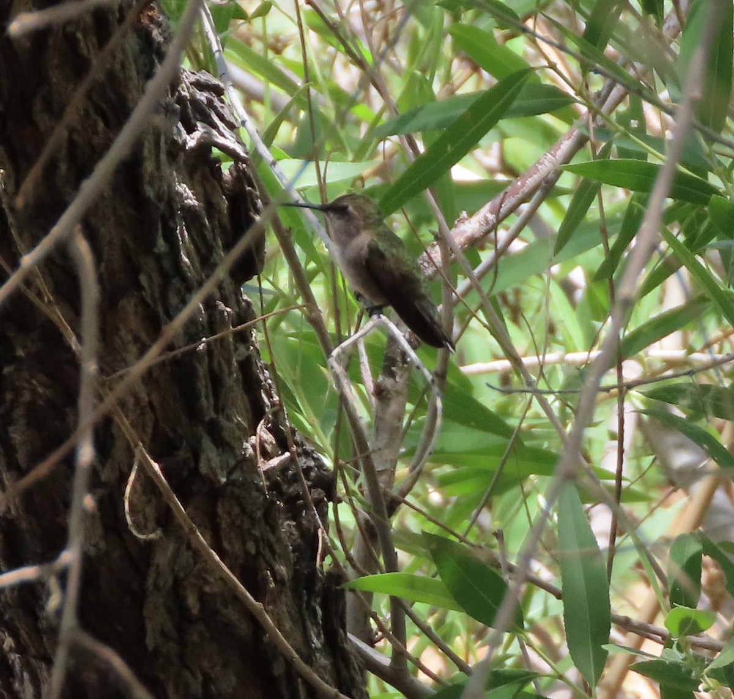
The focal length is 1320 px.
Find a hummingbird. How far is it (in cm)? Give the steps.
Pixel: (379, 265)
Edge pixels: (331, 201), (451, 349)
Apparent span = √((451 - 331)² + (349 - 201)²) = 191 px
Real span ≈ 7.6 cm
Depth = focal length × real span / apparent span = 1320 × 7.6 / 191 = 52.5 cm
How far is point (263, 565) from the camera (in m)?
0.37
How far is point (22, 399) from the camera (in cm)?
33.8
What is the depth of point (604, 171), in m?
0.39
